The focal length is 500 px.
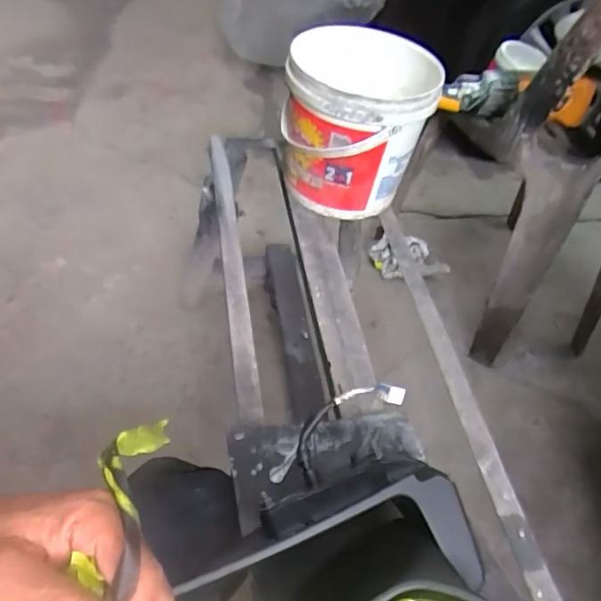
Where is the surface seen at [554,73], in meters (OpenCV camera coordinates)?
(0.362, -0.321, 0.757)

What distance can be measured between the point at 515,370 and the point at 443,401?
0.229 metres

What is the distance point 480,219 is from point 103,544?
134.9 centimetres

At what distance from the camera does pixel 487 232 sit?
1364mm

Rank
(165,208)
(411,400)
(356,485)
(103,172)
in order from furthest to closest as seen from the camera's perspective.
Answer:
(103,172) > (165,208) > (411,400) > (356,485)

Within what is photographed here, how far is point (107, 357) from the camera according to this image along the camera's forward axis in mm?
1022

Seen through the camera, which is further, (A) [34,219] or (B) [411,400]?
(A) [34,219]

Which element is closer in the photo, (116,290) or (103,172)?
(116,290)

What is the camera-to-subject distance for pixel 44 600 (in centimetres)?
20.3

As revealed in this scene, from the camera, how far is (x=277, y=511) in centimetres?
34.8

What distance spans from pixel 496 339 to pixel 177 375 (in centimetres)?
63.9

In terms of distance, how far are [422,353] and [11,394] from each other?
0.843 m

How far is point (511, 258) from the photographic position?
93.9cm

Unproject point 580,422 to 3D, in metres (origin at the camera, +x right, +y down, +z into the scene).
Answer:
(0.538, 0.236, 0.959)

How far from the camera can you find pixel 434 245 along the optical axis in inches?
51.79

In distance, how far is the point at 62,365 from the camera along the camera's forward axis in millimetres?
1010

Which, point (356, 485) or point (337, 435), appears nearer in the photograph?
point (356, 485)

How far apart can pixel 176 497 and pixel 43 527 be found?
0.333m

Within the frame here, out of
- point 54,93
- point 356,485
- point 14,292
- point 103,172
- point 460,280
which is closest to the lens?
point 356,485

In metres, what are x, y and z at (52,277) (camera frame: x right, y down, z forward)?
(-0.561, -0.051, 1.134)

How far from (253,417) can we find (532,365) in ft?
2.505

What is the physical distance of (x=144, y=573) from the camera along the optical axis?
225mm

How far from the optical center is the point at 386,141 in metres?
0.633
